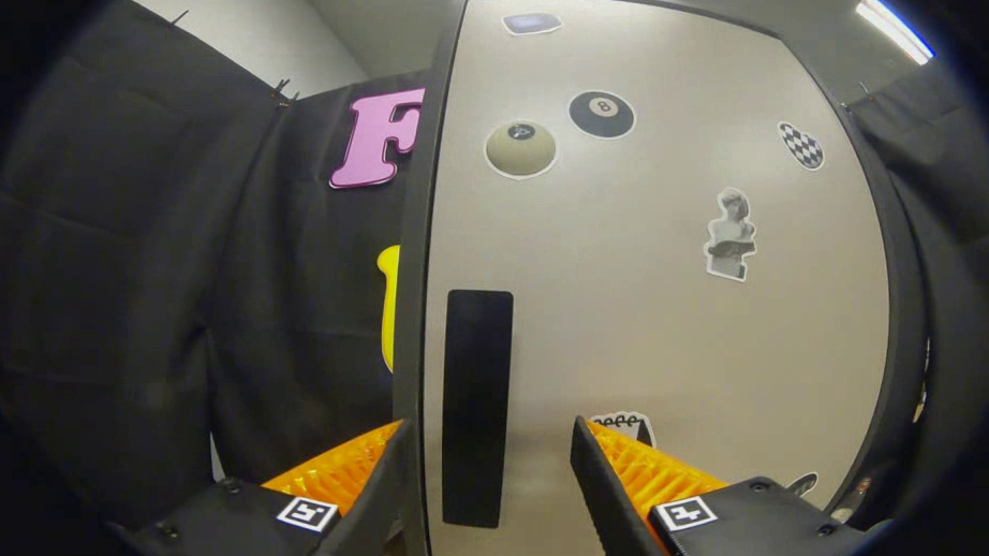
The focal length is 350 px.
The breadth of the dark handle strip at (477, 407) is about 3.3 cm.
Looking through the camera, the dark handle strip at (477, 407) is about 16.5 cm away.
